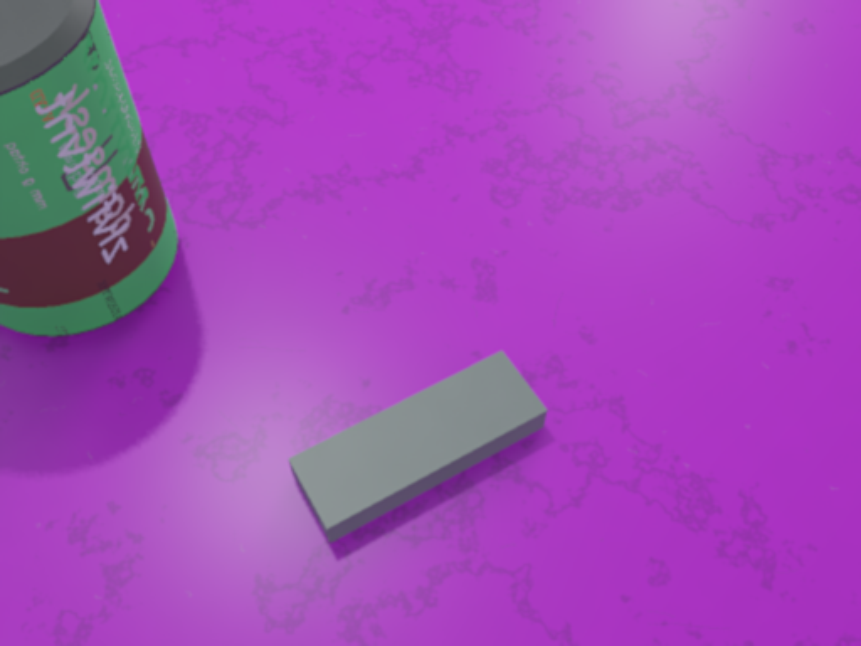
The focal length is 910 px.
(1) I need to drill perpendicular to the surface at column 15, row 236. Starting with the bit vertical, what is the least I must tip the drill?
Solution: 90°
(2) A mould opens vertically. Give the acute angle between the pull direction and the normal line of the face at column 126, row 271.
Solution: 90°
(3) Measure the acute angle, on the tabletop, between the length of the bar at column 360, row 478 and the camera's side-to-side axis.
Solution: 30°
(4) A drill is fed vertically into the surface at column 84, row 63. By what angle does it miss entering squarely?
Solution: 90°
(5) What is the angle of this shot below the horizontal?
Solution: 55°
